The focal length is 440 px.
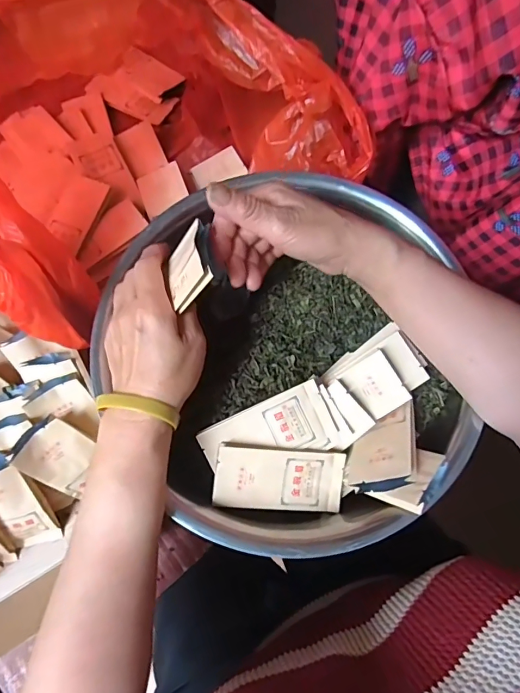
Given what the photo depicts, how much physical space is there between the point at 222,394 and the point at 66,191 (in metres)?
0.293

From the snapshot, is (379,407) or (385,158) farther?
(385,158)

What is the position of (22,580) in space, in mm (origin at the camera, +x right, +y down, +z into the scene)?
(-228, 224, 420)

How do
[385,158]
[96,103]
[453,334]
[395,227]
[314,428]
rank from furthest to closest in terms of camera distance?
[96,103] > [385,158] > [395,227] > [314,428] > [453,334]

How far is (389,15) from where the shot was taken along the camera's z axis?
1.190 feet

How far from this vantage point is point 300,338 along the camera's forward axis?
16.62 inches

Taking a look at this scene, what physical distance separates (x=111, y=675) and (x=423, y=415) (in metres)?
0.314

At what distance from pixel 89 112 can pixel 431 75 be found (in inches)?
15.57

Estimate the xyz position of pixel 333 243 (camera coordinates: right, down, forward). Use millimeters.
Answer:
(52, -73, 308)

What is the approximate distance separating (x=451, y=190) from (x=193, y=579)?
18.84 inches

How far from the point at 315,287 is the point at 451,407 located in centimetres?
16.7

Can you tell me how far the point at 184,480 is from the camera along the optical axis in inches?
14.54

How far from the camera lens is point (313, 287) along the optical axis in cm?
42.7

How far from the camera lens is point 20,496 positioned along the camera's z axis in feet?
1.225

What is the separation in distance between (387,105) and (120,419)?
359mm

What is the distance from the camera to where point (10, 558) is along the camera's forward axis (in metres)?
0.409

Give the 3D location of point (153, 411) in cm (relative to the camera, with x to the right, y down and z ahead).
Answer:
(-7.7, 4.7, 31.5)

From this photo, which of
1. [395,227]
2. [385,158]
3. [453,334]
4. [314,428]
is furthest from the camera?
[385,158]

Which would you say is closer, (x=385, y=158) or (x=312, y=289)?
(x=312, y=289)

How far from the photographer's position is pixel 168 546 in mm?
420

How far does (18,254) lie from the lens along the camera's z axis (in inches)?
15.68

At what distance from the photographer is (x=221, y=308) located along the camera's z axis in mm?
456
